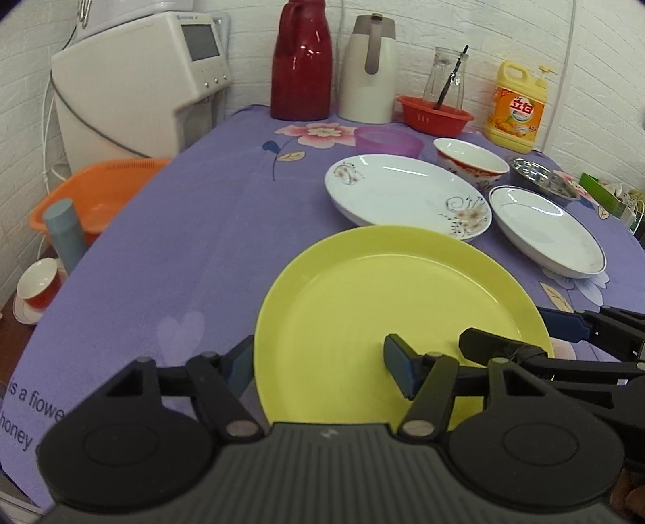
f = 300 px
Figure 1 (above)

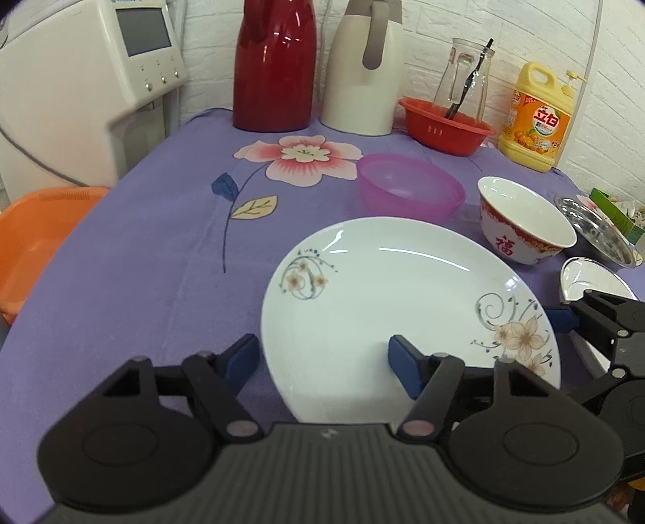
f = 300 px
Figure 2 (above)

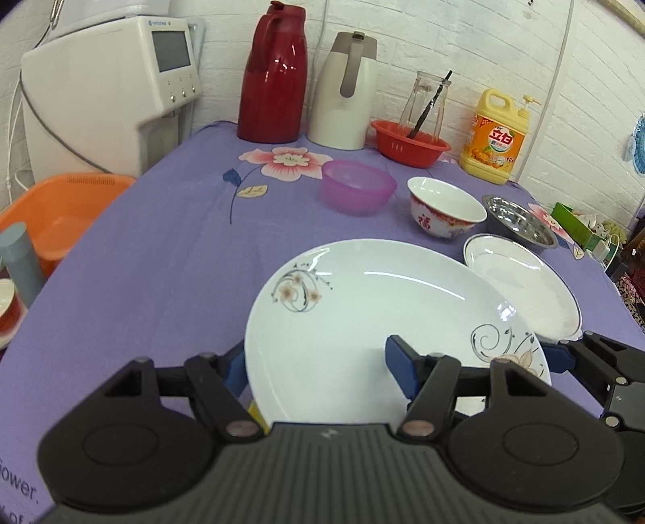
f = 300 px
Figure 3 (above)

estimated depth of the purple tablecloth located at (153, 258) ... 9.8 inches.
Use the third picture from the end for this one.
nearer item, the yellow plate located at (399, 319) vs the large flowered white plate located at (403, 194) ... The yellow plate.
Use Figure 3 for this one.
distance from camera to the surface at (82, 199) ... 19.6 inches.
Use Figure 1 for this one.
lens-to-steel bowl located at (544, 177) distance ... 16.1 inches.
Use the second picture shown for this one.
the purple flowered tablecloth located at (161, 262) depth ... 7.7 inches.
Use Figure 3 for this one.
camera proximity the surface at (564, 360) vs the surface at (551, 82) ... The surface at (564, 360).
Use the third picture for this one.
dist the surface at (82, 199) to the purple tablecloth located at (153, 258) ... 19.7 inches.
